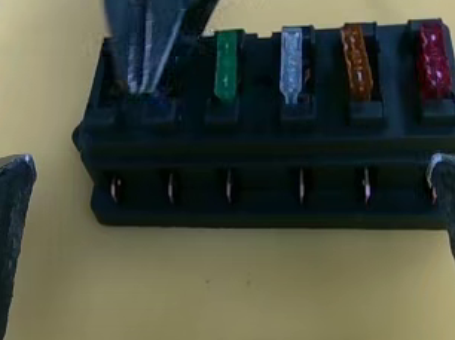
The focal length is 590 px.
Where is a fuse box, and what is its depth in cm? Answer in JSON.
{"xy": [302, 126], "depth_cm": 13.6}
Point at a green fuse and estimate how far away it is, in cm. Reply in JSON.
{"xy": [226, 39], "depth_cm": 14.7}
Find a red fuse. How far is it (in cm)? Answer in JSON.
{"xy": [434, 74], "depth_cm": 13.5}
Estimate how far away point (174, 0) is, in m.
0.120
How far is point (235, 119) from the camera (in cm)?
13.7
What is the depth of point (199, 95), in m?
0.144
